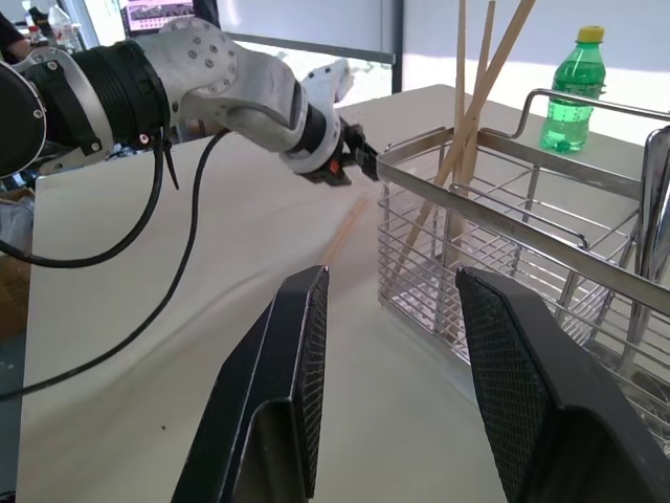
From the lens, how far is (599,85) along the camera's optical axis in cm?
59.7

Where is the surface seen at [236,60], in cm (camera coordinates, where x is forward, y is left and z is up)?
(28.9, 6.6, 13.4)

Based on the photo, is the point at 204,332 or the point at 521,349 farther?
the point at 204,332

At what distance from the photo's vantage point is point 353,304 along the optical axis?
0.370 metres

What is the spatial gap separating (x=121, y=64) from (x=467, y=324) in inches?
10.07

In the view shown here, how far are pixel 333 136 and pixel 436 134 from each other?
0.100m

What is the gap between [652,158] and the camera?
21.5cm

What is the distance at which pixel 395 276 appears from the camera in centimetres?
35.3

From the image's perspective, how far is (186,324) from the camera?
36.1 cm

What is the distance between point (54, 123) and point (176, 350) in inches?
7.44

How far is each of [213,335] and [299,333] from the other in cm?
30.1

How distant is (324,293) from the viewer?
0.300 ft

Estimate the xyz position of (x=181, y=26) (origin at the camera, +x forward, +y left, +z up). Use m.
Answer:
(0.272, 0.099, 0.149)

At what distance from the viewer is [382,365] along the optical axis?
0.316 metres

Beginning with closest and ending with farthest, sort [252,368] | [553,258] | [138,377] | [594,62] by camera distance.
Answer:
[252,368], [553,258], [138,377], [594,62]

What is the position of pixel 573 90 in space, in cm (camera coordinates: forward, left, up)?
(60.2, -35.7, 23.6)

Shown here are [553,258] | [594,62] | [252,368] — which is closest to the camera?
[252,368]

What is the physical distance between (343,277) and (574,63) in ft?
1.615

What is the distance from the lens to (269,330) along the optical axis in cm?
7.1

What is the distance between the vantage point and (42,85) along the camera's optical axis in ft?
0.739

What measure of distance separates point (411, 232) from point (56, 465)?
290 millimetres

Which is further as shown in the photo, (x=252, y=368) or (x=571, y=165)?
(x=571, y=165)
